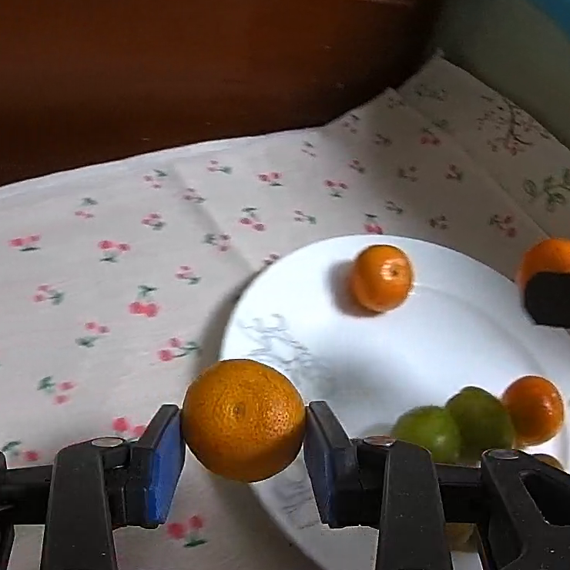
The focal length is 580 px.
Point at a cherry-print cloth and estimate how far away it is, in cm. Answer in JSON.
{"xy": [31, 318], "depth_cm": 24.3}
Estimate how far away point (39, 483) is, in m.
0.090
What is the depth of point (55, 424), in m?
0.213
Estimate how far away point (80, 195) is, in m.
0.303
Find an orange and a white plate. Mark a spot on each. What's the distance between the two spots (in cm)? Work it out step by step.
Orange: pixel (245, 419), depth ≈ 13.4 cm
White plate: pixel (463, 329), depth ≈ 29.3 cm
Offset in the image plane ≈ 11.6 cm
Depth offset = 29.3 - 13.4 = 15.9 cm
Distance = sqrt(offset in the image plane^2 + depth offset^2) = sqrt(11.6^2 + 15.9^2) = 19.7 cm
